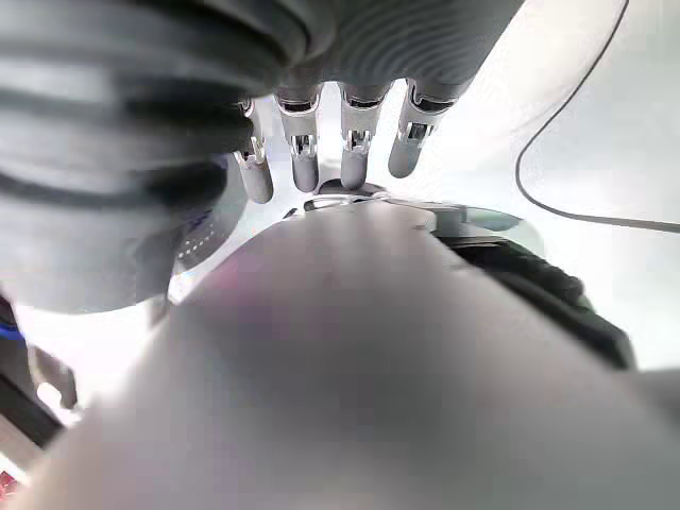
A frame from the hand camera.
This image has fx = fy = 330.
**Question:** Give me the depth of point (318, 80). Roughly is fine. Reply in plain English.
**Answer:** It's roughly 0.08 m from the lens.

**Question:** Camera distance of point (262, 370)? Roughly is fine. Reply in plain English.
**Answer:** Estimated at 0.06 m.

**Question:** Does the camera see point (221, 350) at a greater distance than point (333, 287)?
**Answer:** nope

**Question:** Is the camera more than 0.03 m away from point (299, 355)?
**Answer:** yep

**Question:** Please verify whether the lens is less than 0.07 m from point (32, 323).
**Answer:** nope

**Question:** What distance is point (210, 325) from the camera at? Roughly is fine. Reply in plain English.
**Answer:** It's 0.08 m away.

